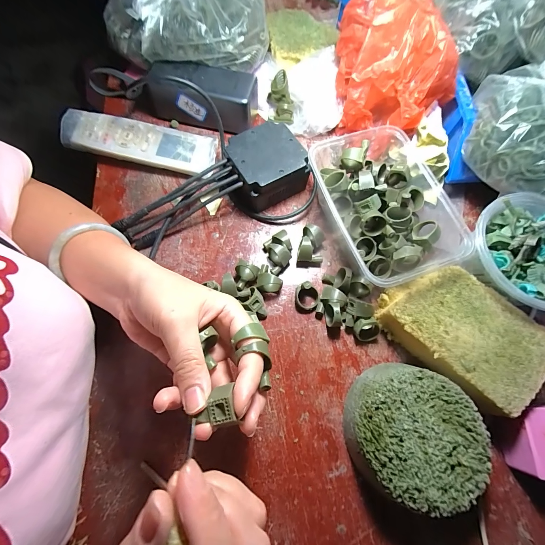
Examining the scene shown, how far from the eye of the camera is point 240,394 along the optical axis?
0.525 feet

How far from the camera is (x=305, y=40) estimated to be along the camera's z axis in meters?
0.365

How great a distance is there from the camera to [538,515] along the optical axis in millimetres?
231

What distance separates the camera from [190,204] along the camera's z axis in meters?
0.295

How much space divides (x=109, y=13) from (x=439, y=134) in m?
0.423

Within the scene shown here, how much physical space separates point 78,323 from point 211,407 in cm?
13.3

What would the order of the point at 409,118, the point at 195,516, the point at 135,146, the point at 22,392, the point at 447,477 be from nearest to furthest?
the point at 195,516 < the point at 22,392 < the point at 447,477 < the point at 409,118 < the point at 135,146

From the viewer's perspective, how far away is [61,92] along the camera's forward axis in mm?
1494

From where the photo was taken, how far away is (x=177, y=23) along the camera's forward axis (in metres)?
0.301

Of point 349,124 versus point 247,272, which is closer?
point 247,272

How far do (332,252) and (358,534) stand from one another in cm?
25.7

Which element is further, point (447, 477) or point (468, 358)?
point (468, 358)

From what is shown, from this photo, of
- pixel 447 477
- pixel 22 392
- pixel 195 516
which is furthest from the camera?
pixel 447 477

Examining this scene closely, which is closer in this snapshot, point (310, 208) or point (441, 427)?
point (441, 427)

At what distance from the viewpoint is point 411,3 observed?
0.260 metres

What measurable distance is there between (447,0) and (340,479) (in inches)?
19.33

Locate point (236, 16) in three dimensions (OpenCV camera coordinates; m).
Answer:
(-0.041, -0.286, 0.301)

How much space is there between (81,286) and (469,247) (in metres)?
0.352

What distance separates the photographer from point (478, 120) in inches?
10.67

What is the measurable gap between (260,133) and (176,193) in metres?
0.117

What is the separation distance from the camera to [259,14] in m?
0.310

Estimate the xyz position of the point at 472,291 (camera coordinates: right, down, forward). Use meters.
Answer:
(0.189, 0.018, 0.254)

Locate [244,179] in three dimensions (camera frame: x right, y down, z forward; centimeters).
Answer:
(-3.0, -9.8, 28.5)
